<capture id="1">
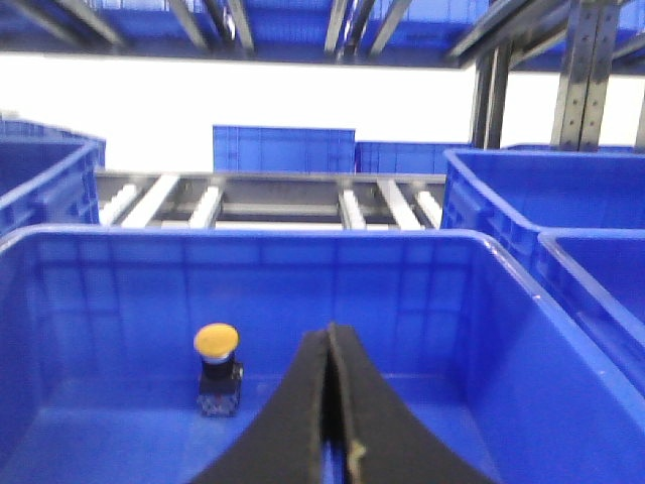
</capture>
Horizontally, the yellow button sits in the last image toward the left.
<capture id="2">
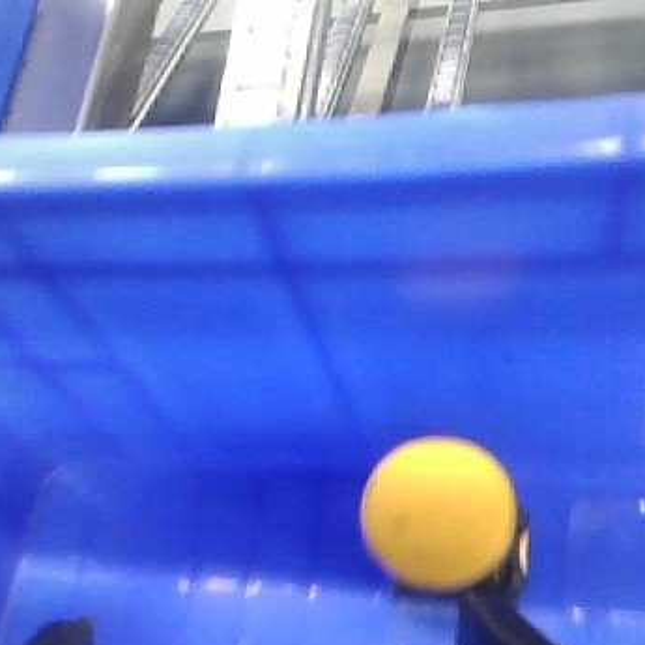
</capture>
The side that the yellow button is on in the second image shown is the right.
